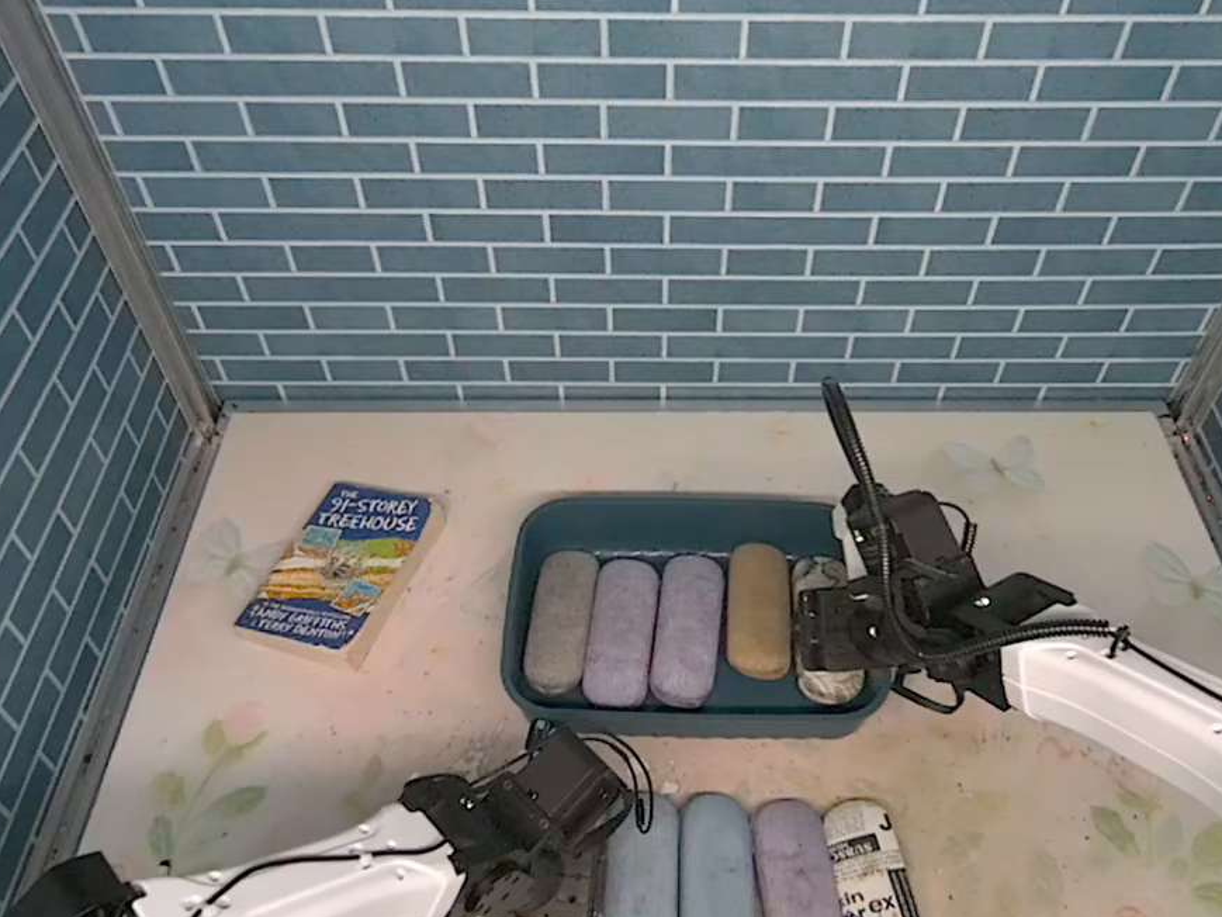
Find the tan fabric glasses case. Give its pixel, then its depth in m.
(758, 573), 1.053 m
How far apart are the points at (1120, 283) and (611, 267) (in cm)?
56.1
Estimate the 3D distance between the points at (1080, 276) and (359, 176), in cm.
77.5
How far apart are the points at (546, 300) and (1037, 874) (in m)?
0.753
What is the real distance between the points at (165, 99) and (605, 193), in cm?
42.0
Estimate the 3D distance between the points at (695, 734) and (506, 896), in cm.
33.8
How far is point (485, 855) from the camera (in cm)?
60.7
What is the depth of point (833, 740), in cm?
96.0
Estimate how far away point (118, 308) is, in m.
1.101
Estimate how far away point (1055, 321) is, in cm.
117.5
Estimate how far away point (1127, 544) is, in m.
1.116
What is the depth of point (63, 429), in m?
0.986
